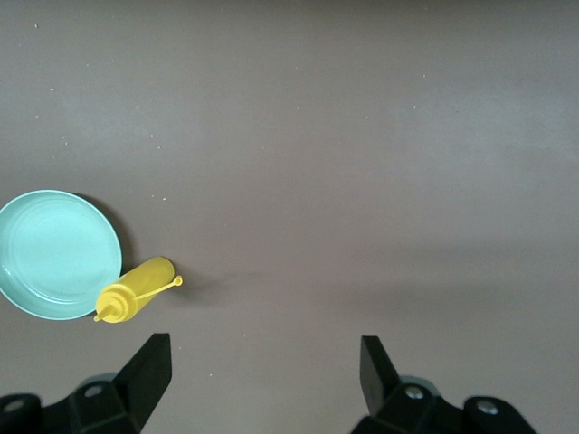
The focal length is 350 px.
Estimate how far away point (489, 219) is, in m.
0.54
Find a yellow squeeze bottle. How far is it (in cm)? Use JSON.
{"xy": [119, 302], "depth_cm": 39.6}
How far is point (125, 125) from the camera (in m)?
0.52
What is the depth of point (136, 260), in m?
0.54
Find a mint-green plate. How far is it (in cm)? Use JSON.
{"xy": [61, 257], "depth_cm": 53.6}
